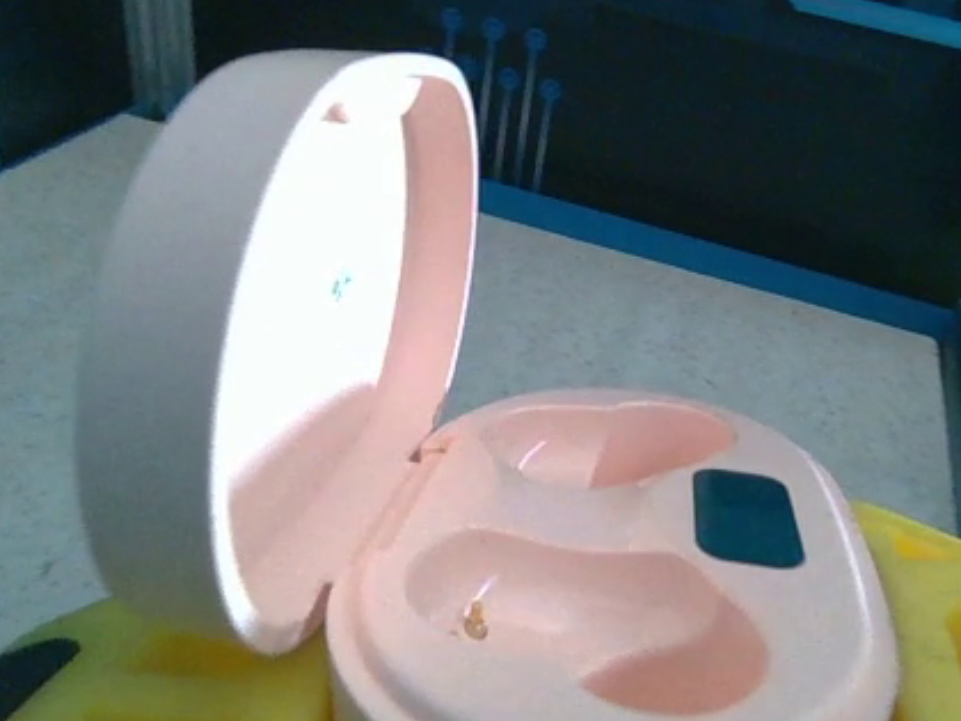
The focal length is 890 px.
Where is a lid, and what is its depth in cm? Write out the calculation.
Location: (289, 161)
Endpoints: (202, 629), (342, 53)
Apparent span = √((342 - 202)² + (629 - 53)²) = 593 px
True span ≈ 3.6 cm
Depth = focal length · true span / apparent span = 890 · 3.6 / 593 = 5.4 cm
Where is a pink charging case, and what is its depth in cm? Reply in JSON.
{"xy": [564, 584], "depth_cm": 6.2}
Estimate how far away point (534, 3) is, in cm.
70.5
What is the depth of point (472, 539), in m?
0.065
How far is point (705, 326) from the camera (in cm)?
63.5
